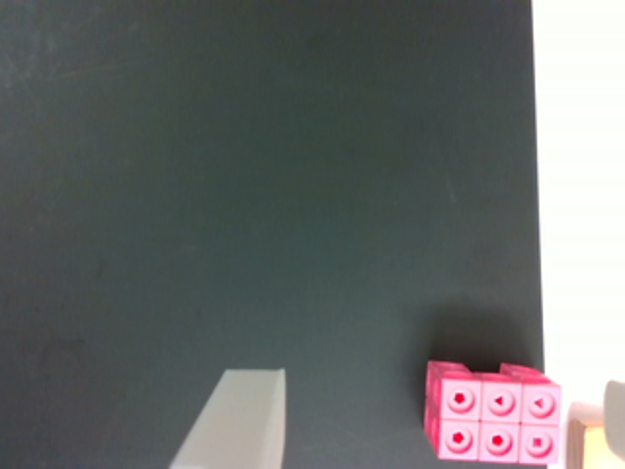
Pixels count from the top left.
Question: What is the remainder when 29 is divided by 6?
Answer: The remainder is 5.

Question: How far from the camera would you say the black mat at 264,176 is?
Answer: Measured from the camera, the black mat at 264,176 is 33.7 cm away.

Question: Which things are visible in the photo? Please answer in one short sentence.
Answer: A pink block of joined cubes, a dark surface, a white area, part of a pale tan object and pale gripper fingers are visible.

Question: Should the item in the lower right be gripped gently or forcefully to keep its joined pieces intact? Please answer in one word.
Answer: Gently

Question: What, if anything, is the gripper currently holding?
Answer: The gripper is not holding anything.

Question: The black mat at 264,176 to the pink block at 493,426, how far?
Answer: Straight-line distance, the black mat at 264,176 to the pink block at 493,426: 17.6 cm.

